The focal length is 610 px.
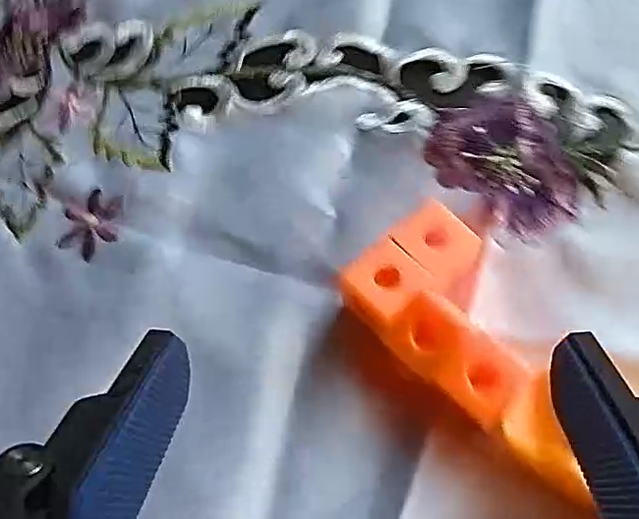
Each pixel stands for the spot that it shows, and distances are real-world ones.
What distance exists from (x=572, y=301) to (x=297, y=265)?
8.8 centimetres

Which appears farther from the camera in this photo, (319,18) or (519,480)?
(319,18)

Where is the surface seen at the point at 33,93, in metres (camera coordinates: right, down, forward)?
(-0.128, -0.069, 0.239)

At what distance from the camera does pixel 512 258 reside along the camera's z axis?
186 millimetres

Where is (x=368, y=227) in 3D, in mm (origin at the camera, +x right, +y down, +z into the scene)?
(16, -10, 197)

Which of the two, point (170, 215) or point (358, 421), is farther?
point (170, 215)

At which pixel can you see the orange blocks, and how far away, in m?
(442, 335), 0.160 m

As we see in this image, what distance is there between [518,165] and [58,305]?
16.6cm

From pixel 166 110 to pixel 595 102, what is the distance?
0.165m

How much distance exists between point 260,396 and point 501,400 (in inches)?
2.76

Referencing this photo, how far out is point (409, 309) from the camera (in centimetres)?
16.4

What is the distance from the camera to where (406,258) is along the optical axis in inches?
6.74

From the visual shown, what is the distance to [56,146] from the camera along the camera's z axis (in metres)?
0.224

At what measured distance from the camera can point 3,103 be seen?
0.240 metres

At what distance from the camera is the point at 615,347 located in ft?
0.557

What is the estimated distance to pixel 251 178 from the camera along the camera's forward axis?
208mm

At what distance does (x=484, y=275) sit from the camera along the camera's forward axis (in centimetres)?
18.5
